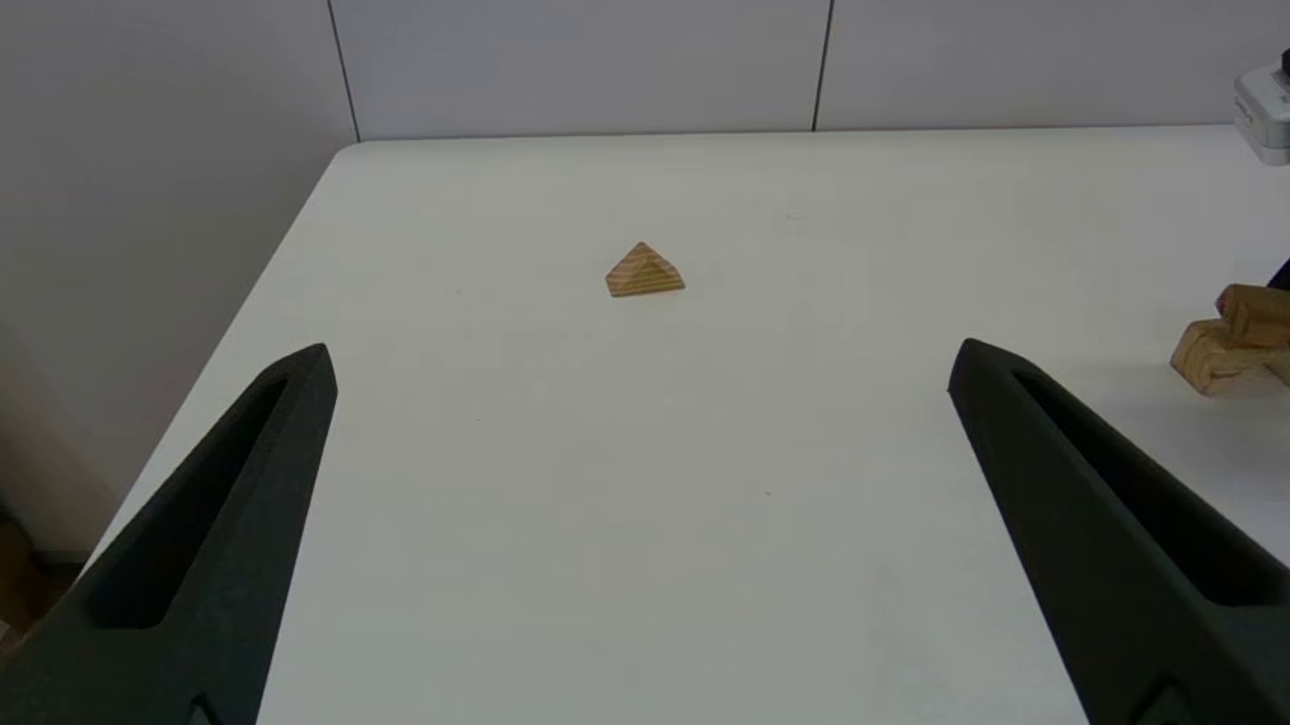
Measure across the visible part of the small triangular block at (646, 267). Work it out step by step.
Real size: about 4.0 cm
Opposite edges: (608, 273), (670, 264)
Size in the image = sqrt((670 - 608)^2 + (273 - 264)^2) = 63 px
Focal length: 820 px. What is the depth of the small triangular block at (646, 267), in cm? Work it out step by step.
Distance = focal length * real size / size in the image = 820 * 4.0 / 63 = 52.1 cm
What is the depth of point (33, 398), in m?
1.017
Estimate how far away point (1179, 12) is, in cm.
64.8
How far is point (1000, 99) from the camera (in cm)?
69.7
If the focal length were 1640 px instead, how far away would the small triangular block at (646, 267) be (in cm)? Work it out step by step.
Distance = focal length * real size / size in the image = 1640 * 4.0 / 63 = 104.1 cm
